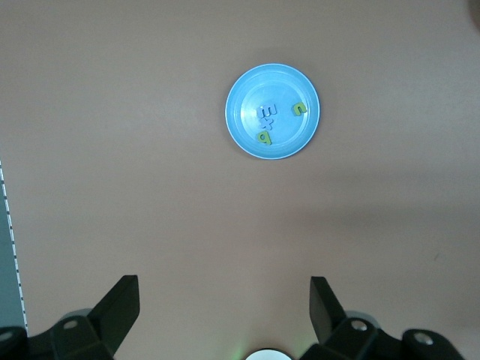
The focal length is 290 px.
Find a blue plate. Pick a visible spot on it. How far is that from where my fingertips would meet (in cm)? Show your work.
Where the fingertips would meet: at (224, 293), depth ≈ 16.4 cm
Blue plate: at (272, 109), depth ≈ 63.4 cm
Ahead = object depth - fingertip depth = 63.4 - 16.4 = 47.0 cm
Right of the fingertips ≈ 7.6 cm
Down from the fingertips ≈ -22.4 cm
Distance = √(ahead² + right² + down²) = √(47.0² + 7.6² + (-22.4)²) = 52.6 cm
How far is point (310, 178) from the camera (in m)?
0.656
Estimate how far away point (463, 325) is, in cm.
67.6
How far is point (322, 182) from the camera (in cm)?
65.5
